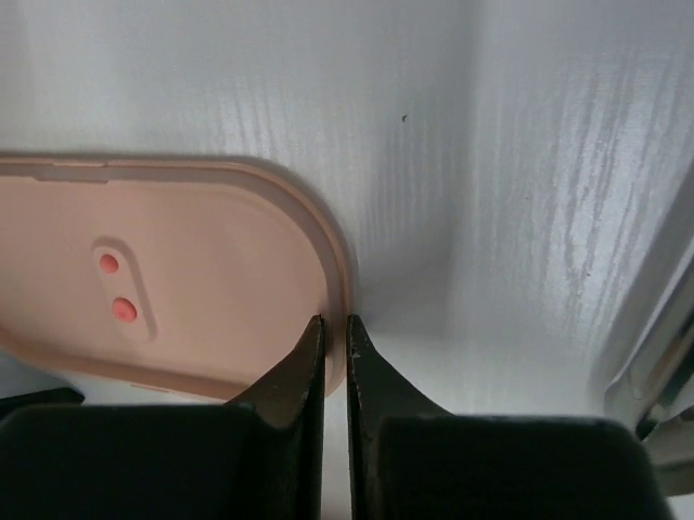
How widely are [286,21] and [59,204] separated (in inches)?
4.33

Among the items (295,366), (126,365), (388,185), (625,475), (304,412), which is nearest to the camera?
(625,475)

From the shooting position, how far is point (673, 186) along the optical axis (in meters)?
0.104

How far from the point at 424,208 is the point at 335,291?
0.135 ft

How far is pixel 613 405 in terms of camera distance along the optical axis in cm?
13.4

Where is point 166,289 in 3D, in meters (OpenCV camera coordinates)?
(-0.069, 0.010, 0.162)

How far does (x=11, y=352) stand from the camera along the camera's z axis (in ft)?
0.675

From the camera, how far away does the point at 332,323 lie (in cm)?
14.5

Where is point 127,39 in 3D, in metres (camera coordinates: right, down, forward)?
(-0.066, -0.068, 0.127)

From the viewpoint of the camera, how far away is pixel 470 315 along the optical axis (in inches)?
5.39

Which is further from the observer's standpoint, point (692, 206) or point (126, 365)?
point (126, 365)

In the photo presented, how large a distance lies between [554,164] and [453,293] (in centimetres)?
4.8

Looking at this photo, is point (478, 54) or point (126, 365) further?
point (126, 365)

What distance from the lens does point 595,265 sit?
0.119m

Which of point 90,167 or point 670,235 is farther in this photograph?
point 90,167

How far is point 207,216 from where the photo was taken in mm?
141

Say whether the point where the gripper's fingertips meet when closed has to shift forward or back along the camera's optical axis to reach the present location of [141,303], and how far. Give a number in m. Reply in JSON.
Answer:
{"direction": "forward", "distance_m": 0.021}

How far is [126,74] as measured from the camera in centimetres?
13.2

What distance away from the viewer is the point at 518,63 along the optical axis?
10.2 centimetres

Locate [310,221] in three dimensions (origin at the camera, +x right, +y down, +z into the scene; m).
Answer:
(-0.012, -0.013, 0.136)

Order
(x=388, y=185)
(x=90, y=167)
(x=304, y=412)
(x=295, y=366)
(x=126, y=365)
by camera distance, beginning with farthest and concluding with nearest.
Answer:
(x=126, y=365) → (x=90, y=167) → (x=388, y=185) → (x=295, y=366) → (x=304, y=412)

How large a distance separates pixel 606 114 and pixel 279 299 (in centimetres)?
11.1

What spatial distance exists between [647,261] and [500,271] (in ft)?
0.125

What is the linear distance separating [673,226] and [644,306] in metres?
0.024

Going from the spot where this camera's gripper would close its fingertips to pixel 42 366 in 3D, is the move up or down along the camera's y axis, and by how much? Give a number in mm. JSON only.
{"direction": "down", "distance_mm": 30}

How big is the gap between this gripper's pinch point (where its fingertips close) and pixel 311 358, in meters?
0.047

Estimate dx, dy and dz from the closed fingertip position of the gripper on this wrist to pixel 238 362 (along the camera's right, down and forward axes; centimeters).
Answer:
(-4.0, 2.0, 2.2)
